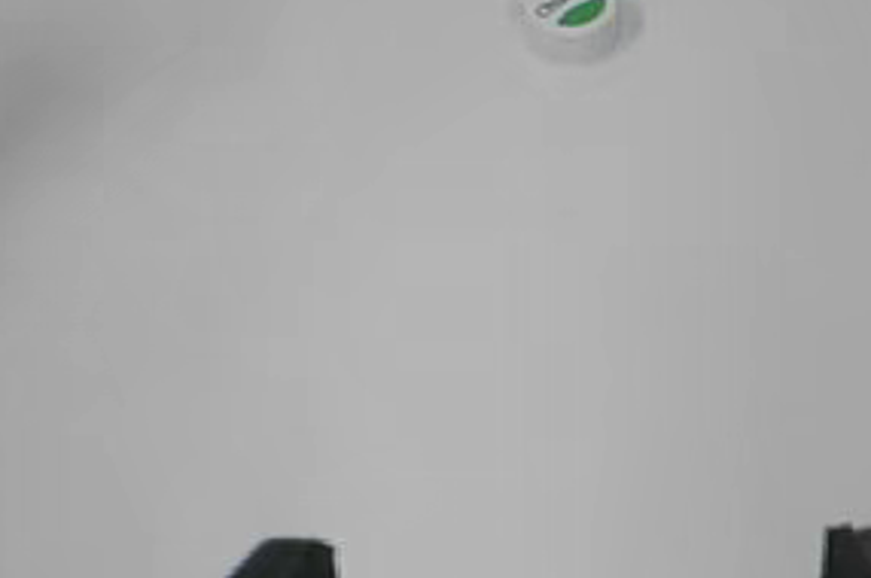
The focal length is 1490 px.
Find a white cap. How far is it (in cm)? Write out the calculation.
Position in the image: (567, 7)
Opposite edges: (522, 15), (619, 15)
Size in the image = 619 - 522 = 97 px
Real size ~ 3.1 cm
Distance = focal length * real size / size in the image = 1490 * 3.1 / 97 = 47.6 cm
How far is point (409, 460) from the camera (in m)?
0.39
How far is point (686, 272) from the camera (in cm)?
42.5
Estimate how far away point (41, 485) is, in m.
0.38
